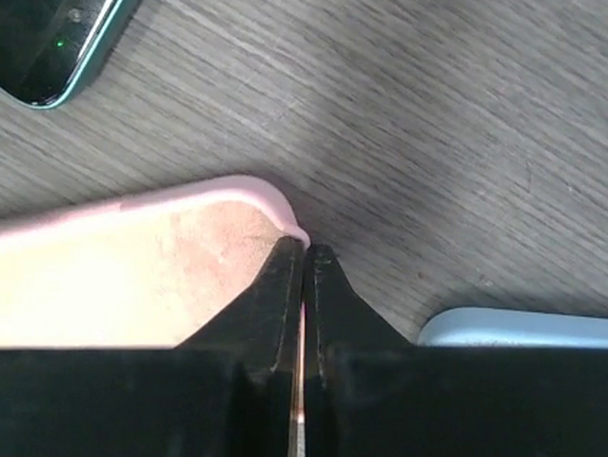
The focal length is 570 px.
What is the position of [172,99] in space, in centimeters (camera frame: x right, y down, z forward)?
(-3.3, -3.2, 14.0)

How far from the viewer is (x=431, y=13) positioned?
12.1cm

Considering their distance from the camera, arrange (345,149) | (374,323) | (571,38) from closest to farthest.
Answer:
(374,323) → (571,38) → (345,149)

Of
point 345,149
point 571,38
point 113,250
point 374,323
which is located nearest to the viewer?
point 374,323

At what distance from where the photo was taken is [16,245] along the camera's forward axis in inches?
6.50

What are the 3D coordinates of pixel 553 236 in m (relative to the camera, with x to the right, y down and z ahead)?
(0.062, 0.002, 0.140)

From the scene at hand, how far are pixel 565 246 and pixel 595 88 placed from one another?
0.040 metres

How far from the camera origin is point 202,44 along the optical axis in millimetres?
133

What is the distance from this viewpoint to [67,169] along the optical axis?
15.5 centimetres

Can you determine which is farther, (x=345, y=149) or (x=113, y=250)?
(x=113, y=250)

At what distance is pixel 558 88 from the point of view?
4.86 inches

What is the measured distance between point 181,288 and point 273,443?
0.109 metres

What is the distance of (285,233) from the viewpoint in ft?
0.486

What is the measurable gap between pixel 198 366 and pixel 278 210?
0.358 ft

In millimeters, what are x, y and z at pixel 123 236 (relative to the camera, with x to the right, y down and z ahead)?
(-50, 2, 159)

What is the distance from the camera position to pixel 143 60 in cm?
13.7

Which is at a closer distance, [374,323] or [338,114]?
[374,323]

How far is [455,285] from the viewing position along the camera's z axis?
0.496 feet

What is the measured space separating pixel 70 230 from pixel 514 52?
0.125 meters

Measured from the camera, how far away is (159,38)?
5.26 inches

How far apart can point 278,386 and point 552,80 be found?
9.7cm

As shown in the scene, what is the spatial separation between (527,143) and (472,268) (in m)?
0.036

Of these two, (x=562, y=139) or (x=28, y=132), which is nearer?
(x=562, y=139)
